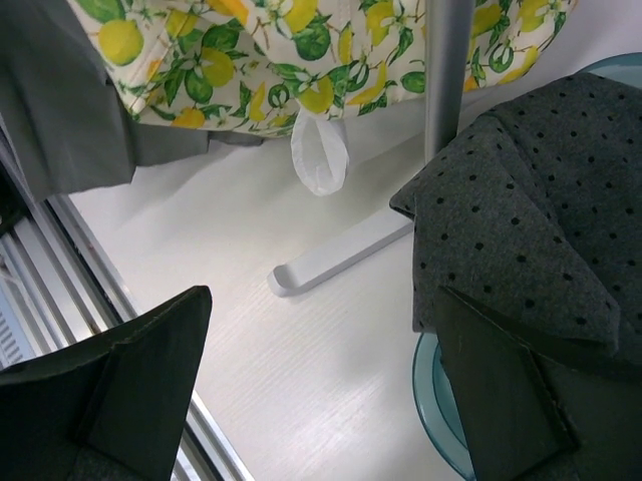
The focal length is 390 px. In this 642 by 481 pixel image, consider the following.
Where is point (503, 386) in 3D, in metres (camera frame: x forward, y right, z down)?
(0.093, 0.043, 0.034)

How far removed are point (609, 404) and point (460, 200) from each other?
0.573 ft

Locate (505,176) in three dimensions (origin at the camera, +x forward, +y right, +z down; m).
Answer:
(0.218, 0.101, -0.038)

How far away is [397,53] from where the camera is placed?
227 millimetres

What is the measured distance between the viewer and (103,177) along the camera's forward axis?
0.341m

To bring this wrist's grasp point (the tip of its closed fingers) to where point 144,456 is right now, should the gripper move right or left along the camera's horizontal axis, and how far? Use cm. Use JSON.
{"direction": "left", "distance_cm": 4.3}

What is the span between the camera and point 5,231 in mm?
508

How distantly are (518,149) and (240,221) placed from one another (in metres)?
0.291

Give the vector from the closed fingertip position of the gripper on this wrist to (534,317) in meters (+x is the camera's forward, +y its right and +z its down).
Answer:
(0.032, 0.099, 0.014)

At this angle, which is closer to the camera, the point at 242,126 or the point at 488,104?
the point at 242,126

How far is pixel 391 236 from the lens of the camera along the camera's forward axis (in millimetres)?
389

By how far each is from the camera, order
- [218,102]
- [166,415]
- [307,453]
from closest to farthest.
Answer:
1. [166,415]
2. [218,102]
3. [307,453]

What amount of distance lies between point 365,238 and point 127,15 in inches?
10.39

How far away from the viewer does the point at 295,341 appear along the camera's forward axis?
15.49 inches

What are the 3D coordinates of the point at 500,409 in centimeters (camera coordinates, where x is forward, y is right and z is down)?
(9.5, 4.3, 4.0)

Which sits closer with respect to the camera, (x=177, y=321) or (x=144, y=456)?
(x=144, y=456)

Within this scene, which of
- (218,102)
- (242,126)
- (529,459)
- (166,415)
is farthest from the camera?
(242,126)

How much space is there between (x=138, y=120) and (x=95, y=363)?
188 millimetres

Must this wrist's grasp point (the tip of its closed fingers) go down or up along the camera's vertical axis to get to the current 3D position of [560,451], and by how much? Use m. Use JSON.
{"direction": "down", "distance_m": 0.018}

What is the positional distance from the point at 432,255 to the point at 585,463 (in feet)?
0.535

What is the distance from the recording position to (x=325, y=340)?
0.388 m

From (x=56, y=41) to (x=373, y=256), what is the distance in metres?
0.304

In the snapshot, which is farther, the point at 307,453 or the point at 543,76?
the point at 543,76

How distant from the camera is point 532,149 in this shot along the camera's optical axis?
268mm

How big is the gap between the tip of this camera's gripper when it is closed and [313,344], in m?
0.253

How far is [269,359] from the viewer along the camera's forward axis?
0.394 m

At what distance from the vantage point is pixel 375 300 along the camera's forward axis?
0.388 meters
